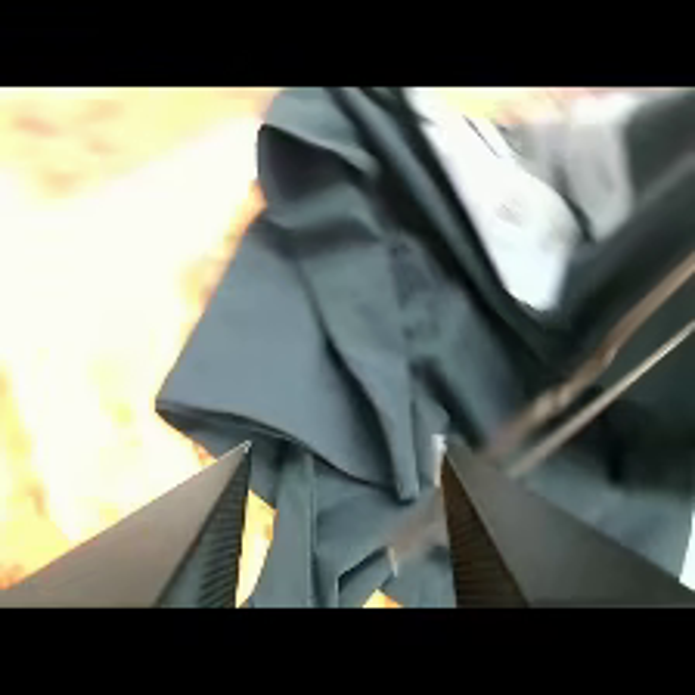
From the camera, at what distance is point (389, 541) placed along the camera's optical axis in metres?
0.391

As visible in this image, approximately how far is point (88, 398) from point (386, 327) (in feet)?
0.565

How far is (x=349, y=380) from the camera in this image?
1.397 feet

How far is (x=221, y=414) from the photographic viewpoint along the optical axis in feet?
1.254

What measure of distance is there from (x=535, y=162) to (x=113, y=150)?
264 mm

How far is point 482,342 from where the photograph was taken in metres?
0.456

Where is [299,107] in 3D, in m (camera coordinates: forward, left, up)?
(0.444, 0.015, 0.150)

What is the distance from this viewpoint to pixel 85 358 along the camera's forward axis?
381mm

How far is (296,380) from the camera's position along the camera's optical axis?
412 mm

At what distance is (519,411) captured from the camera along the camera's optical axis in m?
0.455

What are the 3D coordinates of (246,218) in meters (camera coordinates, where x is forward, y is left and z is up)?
(0.428, 0.044, 0.081)

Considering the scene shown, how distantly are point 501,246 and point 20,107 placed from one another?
0.286 meters

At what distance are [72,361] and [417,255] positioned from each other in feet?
0.697

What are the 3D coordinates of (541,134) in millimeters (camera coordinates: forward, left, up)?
(489, -142, 147)

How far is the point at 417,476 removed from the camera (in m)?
0.412

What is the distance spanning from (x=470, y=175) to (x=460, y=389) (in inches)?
5.37

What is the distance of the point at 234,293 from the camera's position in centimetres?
41.3

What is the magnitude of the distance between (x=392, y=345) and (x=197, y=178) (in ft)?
0.484
